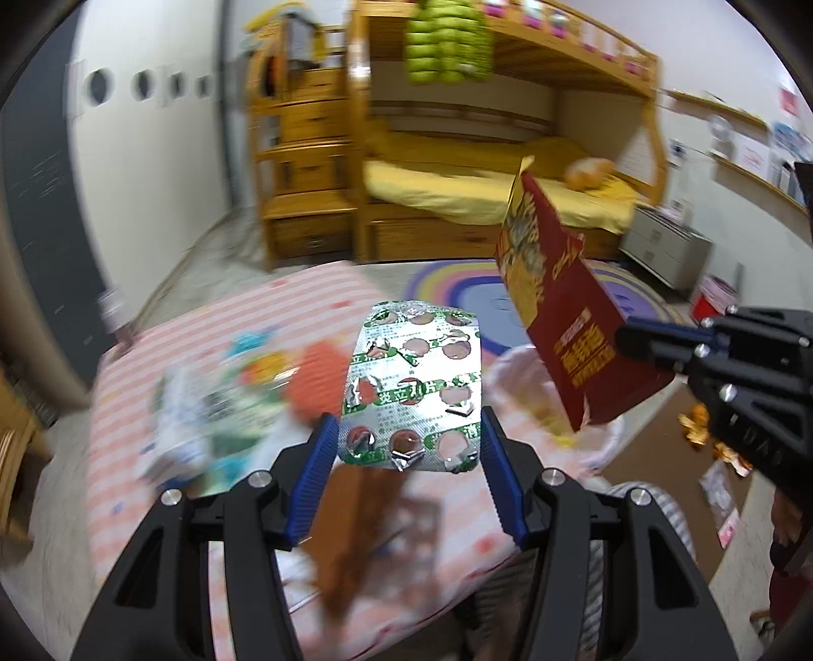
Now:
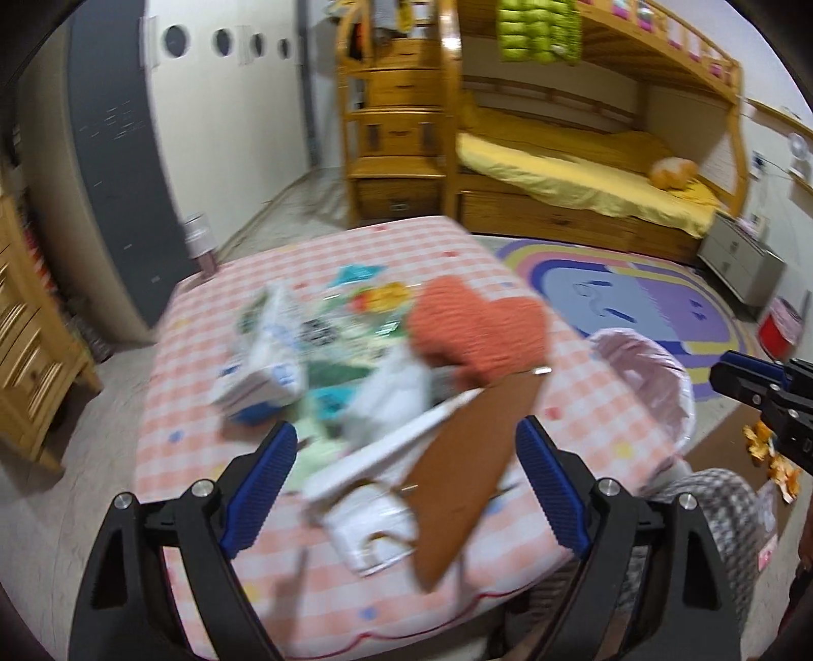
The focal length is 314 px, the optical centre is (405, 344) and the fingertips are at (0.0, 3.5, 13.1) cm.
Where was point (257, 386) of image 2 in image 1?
[168, 465]
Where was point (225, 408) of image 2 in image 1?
[151, 481]
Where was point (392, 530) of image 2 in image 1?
[298, 576]
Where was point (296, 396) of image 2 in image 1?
[201, 469]
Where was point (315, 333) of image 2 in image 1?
[215, 407]
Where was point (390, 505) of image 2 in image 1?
[292, 556]
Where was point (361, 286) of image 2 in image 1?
[253, 354]
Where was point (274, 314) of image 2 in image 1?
[176, 395]
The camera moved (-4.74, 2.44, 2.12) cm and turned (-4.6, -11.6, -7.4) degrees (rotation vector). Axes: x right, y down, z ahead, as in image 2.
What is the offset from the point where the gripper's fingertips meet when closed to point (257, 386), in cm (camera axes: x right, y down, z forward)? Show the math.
Match in image 1: (168, 465)
Lens distortion: too large to triangulate
Depth by eye: about 18.6 cm
Right of the camera: about -9.6 cm
Down from the camera: about 2.8 cm
From the fingertips = (right, down, depth) - fingertips = (-9.6, 2.8, 18.6) - (0.0, 3.5, 13.1) = (-9.6, -0.7, 5.5) cm
If I closed now, would that point be between the fingertips? no
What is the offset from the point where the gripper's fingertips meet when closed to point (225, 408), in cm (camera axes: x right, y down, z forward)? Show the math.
Match in image 1: (151, 481)
Lens distortion: too large to triangulate
Depth by eye: about 19.5 cm
Right of the camera: about -12.9 cm
Down from the camera: about 4.6 cm
From the fingertips = (right, down, depth) - fingertips = (-12.9, 4.6, 19.5) - (0.0, 3.5, 13.1) = (-12.9, 1.1, 6.4) cm
If I closed now, would that point be between the fingertips? no
